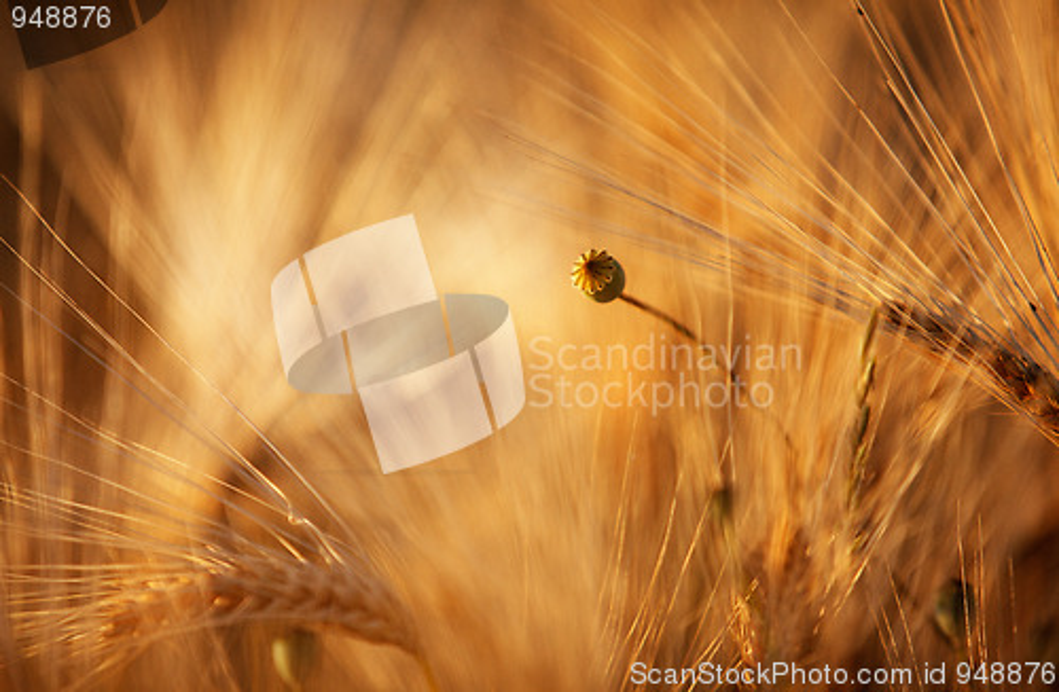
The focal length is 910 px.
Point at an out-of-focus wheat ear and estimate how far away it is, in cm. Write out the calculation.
Location: (863, 420)
Opposite edges: (854, 544), (873, 310)
Size in pixels = sqrt((873 - 854)**2 + (544 - 310)**2) = 235 px
True size ~ 5.5 cm
Depth = focal length * true size / size in pixels = 910 * 5.5 / 235 = 21.3 cm
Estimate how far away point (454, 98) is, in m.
0.25
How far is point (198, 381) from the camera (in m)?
0.25
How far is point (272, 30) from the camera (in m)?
0.25
